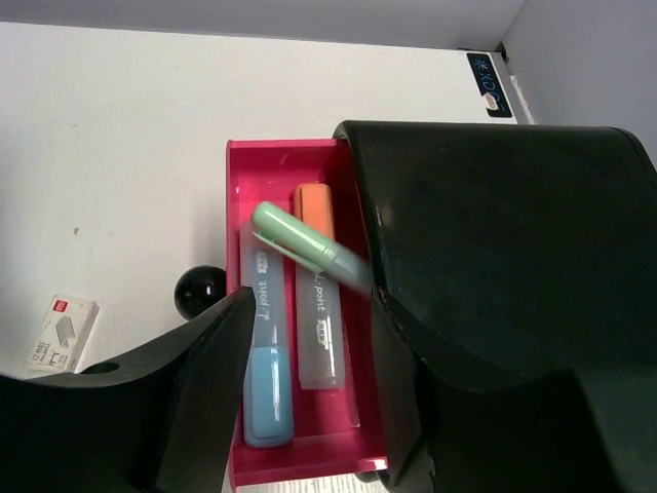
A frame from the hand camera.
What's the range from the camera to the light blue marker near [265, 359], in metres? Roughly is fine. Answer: Approximately 0.19 metres.
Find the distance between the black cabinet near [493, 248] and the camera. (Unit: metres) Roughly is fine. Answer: Depth: 0.20 metres.
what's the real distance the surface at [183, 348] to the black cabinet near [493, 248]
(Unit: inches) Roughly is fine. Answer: They're about 6 inches apart.
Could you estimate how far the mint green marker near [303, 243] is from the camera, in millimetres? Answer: The mint green marker near [303, 243] sits about 197 millimetres away.
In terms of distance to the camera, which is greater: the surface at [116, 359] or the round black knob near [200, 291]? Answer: It's the round black knob near [200, 291].
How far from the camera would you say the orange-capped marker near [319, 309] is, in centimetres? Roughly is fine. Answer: I'd say 21 centimetres.
